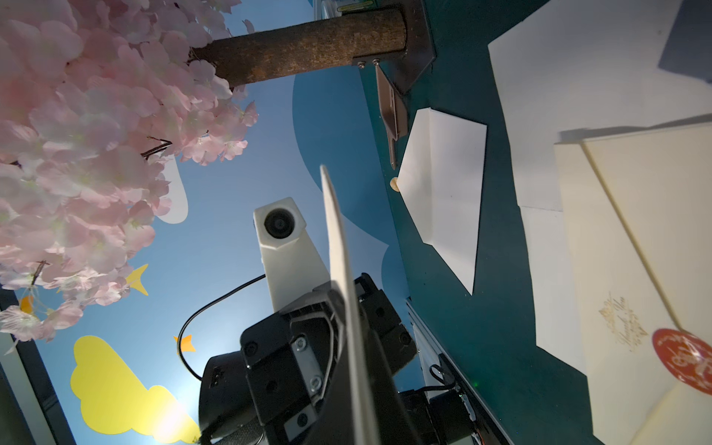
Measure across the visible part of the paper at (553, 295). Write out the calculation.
Actual size ≈ 12.6 cm
Edge pixels: (543, 210), (561, 359)
Size in the image = sqrt((561 - 543)^2 + (359 - 210)^2) = 150 px
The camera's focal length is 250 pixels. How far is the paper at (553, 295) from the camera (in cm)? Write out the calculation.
Distance from the camera = focal length * actual size / size in the image = 250 * 12.6 / 150 = 21.0 cm
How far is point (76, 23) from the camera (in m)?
0.197
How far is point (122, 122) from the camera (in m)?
0.191
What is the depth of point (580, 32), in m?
0.143
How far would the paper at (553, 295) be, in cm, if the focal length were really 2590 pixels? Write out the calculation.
Distance from the camera = focal length * actual size / size in the image = 2590 * 12.6 / 150 = 217.6 cm
